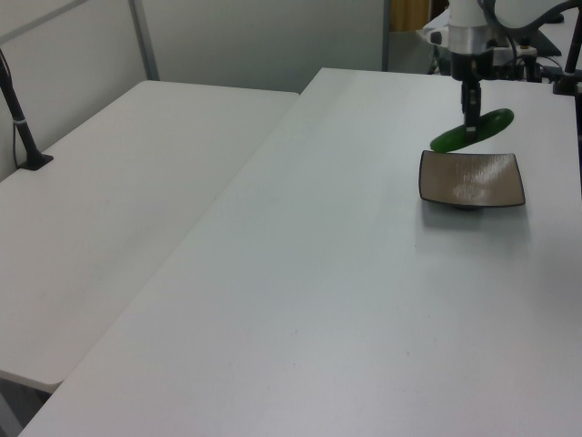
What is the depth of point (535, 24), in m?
0.853
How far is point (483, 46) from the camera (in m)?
0.988
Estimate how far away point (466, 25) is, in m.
0.973
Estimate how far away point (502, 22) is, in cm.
86.3
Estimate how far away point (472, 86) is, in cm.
103.5
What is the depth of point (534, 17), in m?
0.844
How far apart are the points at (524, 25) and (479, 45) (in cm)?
13.5
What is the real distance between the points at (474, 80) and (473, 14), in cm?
12.2
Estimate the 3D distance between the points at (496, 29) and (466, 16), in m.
0.094
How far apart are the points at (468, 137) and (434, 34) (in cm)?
21.0
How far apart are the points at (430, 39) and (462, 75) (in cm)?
9.9
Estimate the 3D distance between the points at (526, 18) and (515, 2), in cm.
3.1
